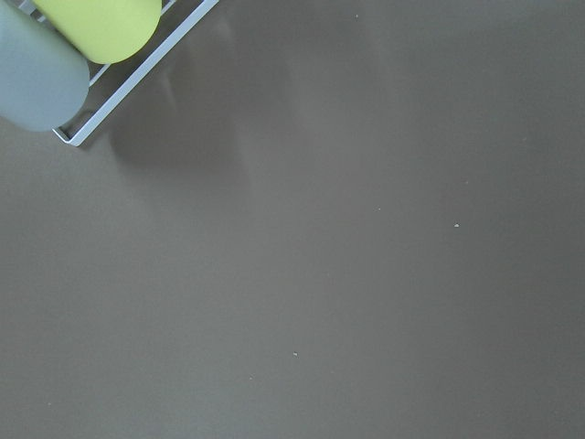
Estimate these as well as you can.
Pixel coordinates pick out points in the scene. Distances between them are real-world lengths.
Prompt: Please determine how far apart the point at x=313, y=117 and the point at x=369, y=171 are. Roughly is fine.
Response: 7 centimeters.

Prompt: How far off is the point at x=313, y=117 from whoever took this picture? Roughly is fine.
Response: 39 centimeters.

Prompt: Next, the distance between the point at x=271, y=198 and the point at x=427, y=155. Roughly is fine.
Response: 14 centimeters.

